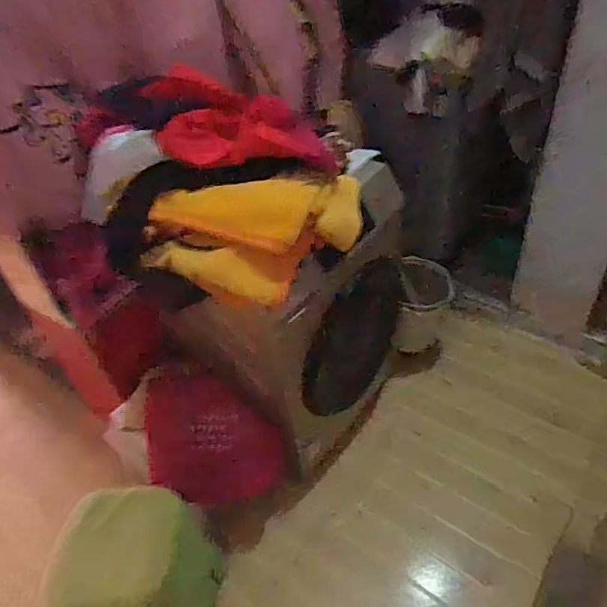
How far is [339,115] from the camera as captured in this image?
5.576ft

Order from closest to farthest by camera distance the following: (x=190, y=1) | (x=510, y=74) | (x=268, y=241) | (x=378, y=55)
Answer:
1. (x=268, y=241)
2. (x=190, y=1)
3. (x=510, y=74)
4. (x=378, y=55)

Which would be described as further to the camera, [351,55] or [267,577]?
[351,55]

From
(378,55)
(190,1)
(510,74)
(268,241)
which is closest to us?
(268,241)

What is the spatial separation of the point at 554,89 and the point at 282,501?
1383 millimetres

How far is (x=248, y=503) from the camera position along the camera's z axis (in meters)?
1.447

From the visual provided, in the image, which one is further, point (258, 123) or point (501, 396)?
point (501, 396)

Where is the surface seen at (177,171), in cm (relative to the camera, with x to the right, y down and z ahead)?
(-28.2, -29.4, 113.0)

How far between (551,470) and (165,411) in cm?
115.3

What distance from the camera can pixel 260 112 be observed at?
1.123 meters

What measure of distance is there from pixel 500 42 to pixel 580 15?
210 mm

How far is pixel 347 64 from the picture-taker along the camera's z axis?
5.316 feet

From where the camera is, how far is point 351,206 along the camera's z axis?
1112 millimetres

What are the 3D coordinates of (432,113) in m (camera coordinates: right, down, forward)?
(0.407, -0.601, 1.602)

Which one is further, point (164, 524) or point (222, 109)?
point (164, 524)

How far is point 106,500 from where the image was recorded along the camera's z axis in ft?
4.240

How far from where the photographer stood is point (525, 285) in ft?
5.504

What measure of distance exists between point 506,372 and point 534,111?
83.3cm

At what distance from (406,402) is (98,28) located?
134.9cm

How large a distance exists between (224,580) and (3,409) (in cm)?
92.8

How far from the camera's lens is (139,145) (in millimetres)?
1092

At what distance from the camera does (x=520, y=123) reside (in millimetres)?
1475

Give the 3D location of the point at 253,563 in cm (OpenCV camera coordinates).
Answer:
(-13.8, 71.9, 139.7)
